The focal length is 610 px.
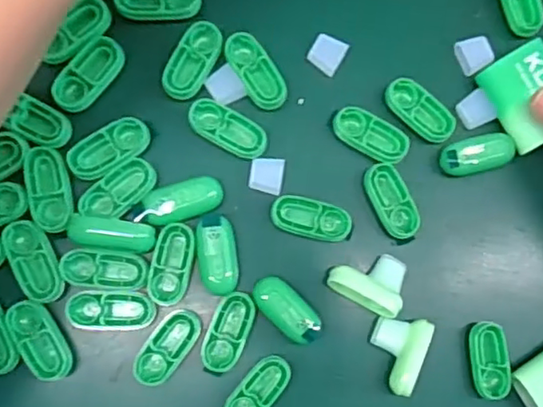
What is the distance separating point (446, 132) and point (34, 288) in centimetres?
18.5

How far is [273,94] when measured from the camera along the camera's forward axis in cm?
26.8

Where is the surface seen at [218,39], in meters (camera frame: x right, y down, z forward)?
(-0.020, -0.068, 0.272)

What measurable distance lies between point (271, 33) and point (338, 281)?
11.5 cm

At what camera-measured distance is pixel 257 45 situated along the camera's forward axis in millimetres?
272

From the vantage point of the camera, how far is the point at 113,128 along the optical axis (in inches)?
10.35

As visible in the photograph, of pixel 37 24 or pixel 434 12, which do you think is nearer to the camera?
pixel 37 24

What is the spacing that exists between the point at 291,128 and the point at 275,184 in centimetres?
2.9

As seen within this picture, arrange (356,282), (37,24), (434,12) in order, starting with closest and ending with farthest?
(37,24), (356,282), (434,12)

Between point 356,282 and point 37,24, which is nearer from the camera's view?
point 37,24

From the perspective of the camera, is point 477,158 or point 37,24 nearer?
point 37,24

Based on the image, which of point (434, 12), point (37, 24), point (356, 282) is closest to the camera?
point (37, 24)

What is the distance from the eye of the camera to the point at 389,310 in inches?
9.97

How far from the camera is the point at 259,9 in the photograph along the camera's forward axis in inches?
11.23

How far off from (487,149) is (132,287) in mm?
164

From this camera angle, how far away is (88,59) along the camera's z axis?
268 millimetres

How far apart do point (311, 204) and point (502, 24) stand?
12.4 cm

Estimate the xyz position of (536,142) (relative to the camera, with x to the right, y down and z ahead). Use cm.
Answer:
(11.9, -2.7, 26.3)

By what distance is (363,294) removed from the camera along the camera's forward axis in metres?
0.254

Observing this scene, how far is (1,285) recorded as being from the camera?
25.9 cm

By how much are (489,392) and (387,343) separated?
0.052 metres

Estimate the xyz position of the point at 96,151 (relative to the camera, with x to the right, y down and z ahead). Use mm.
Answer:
(-70, -20, 263)

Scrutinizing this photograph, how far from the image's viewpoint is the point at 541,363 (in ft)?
0.817
